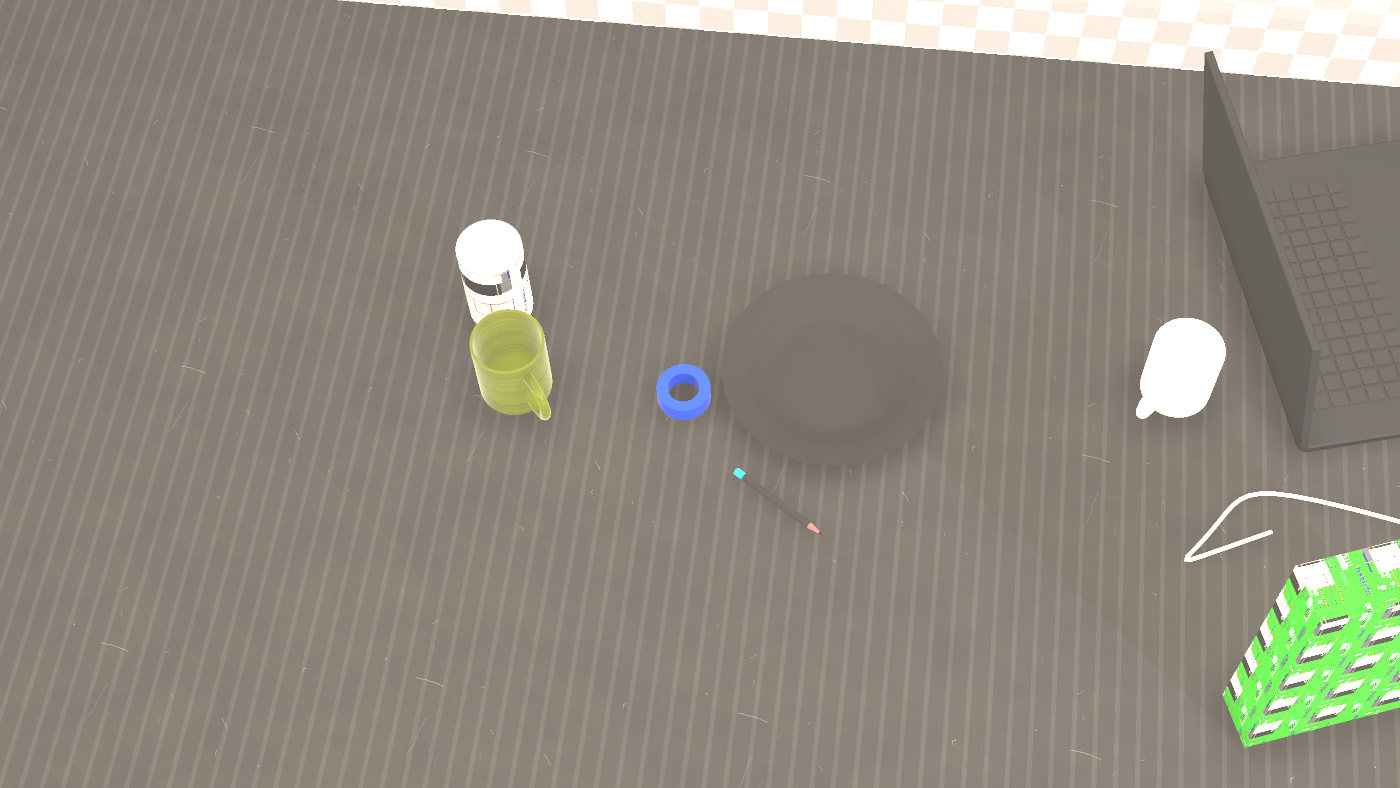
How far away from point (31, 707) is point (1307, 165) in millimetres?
1405

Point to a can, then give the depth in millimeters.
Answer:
(493,269), 1953 millimeters

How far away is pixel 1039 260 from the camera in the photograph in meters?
2.08

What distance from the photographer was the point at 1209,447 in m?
1.97

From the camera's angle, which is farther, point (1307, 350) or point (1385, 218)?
point (1385, 218)

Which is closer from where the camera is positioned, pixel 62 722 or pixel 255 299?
pixel 62 722

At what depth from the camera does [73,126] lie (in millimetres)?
2204

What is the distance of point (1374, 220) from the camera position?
82.02 inches

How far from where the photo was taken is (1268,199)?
6.885 feet

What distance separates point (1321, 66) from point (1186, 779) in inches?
40.62

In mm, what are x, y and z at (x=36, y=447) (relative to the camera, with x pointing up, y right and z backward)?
(-54, -669, -2009)

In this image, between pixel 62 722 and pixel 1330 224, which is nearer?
pixel 62 722

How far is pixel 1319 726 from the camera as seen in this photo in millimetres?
1824

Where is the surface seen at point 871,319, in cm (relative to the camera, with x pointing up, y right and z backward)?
(7.6, 17.6, -204.6)

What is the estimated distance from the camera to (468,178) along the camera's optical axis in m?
2.16

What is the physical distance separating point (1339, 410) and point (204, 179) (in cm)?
121.3

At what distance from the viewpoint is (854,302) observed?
2.05m

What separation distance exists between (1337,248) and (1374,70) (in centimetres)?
47.1
